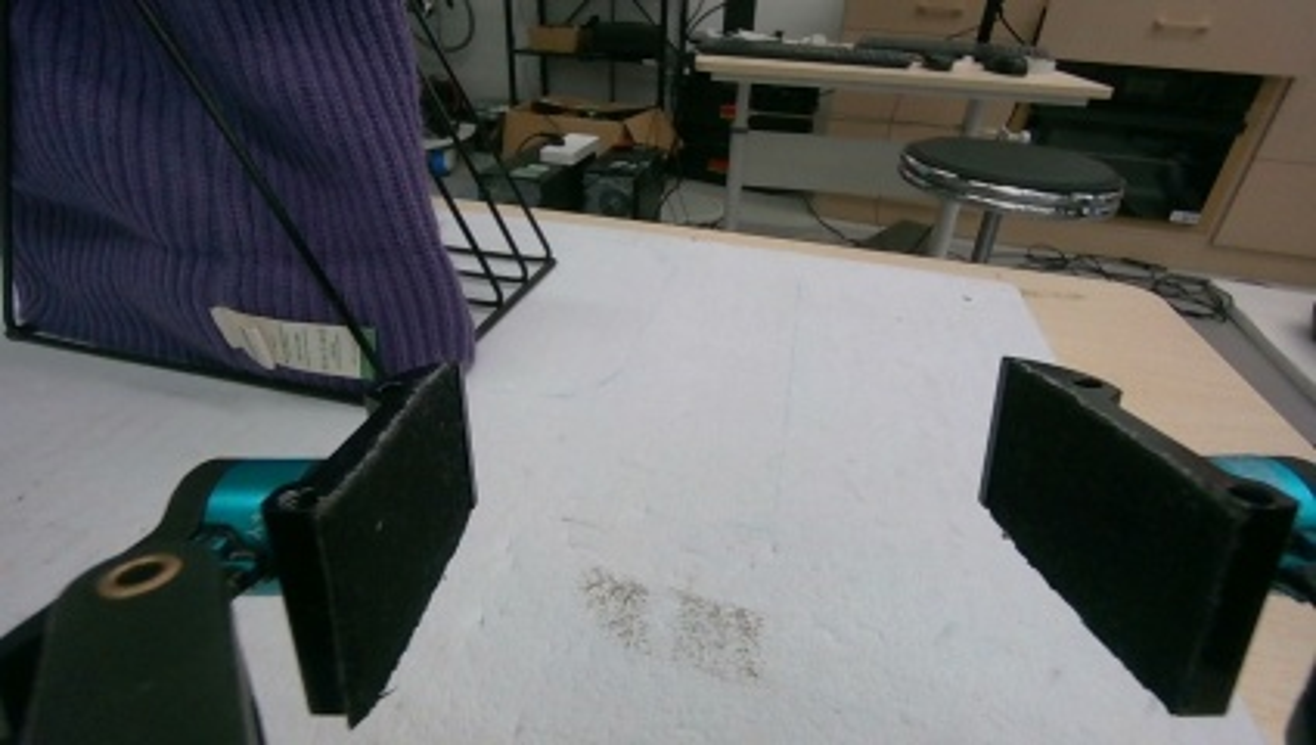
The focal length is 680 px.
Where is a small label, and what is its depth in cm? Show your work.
Position in the image: (311, 349)
Edges: (224, 335), (362, 356)
Apparent size = sqrt((362 - 224)**2 + (356 - 335)**2) = 140 px
Real size ~ 5.6 cm
Depth = focal length * real size / apparent size = 680 * 5.6 / 140 = 27.2 cm
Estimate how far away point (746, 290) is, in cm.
38.0
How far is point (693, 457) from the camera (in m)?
0.248
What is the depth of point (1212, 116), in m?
2.037
